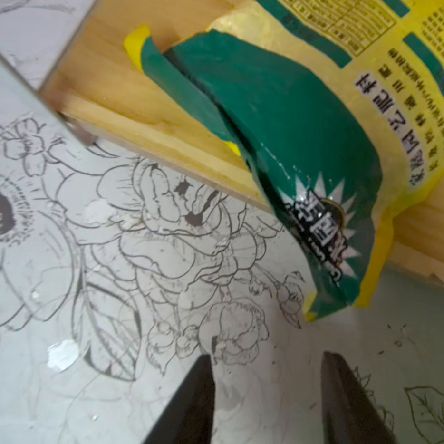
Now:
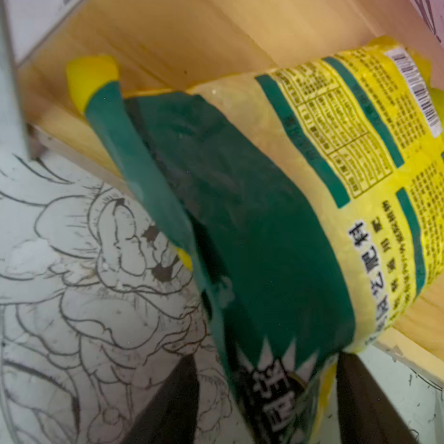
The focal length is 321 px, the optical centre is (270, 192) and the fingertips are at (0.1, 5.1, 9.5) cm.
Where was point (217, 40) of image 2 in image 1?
[198, 13]
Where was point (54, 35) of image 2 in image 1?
[71, 47]
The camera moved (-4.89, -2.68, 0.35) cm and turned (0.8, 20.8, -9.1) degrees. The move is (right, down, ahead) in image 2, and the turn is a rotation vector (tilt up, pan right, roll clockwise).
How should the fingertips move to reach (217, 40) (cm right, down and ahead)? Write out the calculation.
In image 1: (198, 13)
Lens distortion: small
Without the rotation = (198, 13) rotated by (-0.8, -20.8, 9.1) degrees = (96, -27)
Parallax in x = 96 − 217 = -121 px
Pixels from centre = 96 − 270 = -174 px
Depth = (focal length × move right − pixels from centre × move ahead) ÷ parallax = (321 × (-4.89) − (-174) × 0.35) ÷ (-121) = (-1569.69 − (-60.9)) ÷ (-121) = -1508.79 ÷ (-121) = 12.5 cm
Right of the camera ≈ -2.1 cm
Down from the camera ≈ -5.5 cm
Offset = (right, down, depth) − fingertips = (-2.1, -5.5, 12.5) − (0.1, 5.1, 9.5) = (-2.2, -10.6, 3.0) cm
Between the fingers? no
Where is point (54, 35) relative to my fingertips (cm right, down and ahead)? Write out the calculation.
In image 1: (71, 47)
Lens distortion: small
Without the rotation = (71, 47) rotated by (-0.8, -20.8, 9.1) degrees = (-104, -52)
Parallax in x = -104 − 54 = -158 px
Pixels from centre = -104 − 270 = -374 px
Depth = (focal length × move right − pixels from centre × move ahead) ÷ parallax = (321 × (-4.89) − (-374) × 0.35) ÷ (-158) = (-1569.69 − (-130.9)) ÷ (-158) = -1438.79 ÷ (-158) = 9.1 cm
Right of the camera ≈ -6.1 cm
Down from the camera ≈ -4.1 cm
Offset = (right, down, depth) − fingertips = (-6.1, -4.1, 9.1) − (0.1, 5.1, 9.5) = (-6.2, -9.2, -0.4) cm
Between the fingers? no
